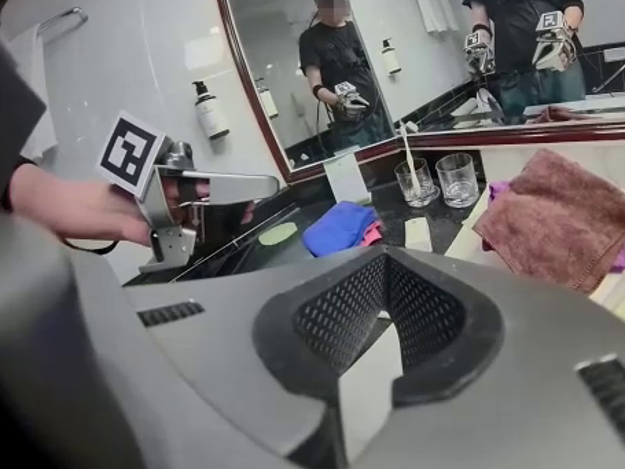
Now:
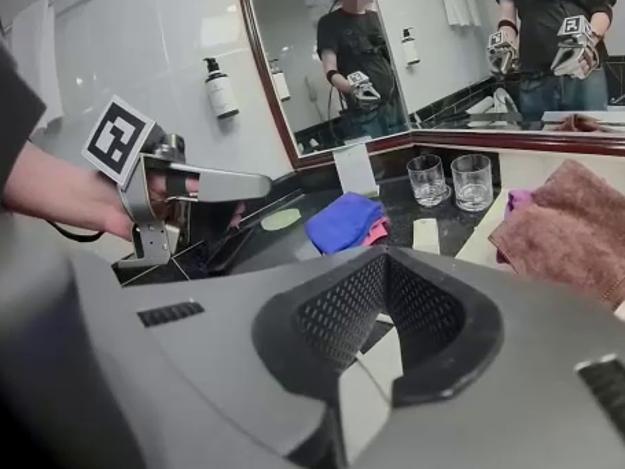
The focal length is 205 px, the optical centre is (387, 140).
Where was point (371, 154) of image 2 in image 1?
[360, 163]
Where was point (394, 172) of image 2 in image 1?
[384, 178]
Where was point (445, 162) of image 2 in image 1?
[430, 164]
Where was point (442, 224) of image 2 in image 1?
[433, 223]
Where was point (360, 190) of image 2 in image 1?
[353, 198]
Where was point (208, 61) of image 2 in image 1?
[196, 84]
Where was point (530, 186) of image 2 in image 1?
[509, 177]
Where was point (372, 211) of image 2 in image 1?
[366, 216]
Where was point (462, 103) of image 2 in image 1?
[446, 106]
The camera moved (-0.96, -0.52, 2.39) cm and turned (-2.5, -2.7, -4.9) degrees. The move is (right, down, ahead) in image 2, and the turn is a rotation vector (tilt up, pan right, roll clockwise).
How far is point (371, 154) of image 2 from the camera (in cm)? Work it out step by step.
Same point in image 1: (360, 163)
Lens distortion: small
Corrected for the turn = (360, 163) rotated by (2.5, 2.7, 4.9) degrees = (368, 152)
Disparity in x = 368 - 371 = -3 px, too small to triangulate
Depth ≈ 58.4 cm
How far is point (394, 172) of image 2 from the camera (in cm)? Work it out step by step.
Same point in image 1: (384, 178)
Lens distortion: small
Corrected for the turn = (384, 178) rotated by (2.5, 2.7, 4.9) degrees = (391, 169)
Disparity in x = 391 - 394 = -3 px, too small to triangulate
Depth ≈ 59.8 cm
